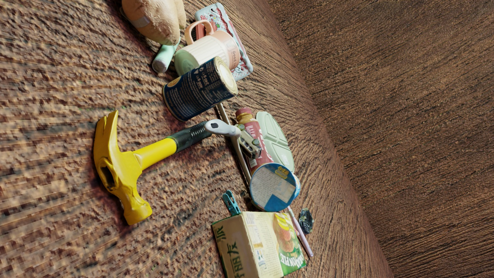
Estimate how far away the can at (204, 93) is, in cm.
61.6
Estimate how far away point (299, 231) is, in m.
0.93
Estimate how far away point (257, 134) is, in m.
0.81
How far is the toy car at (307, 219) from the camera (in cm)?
101.9
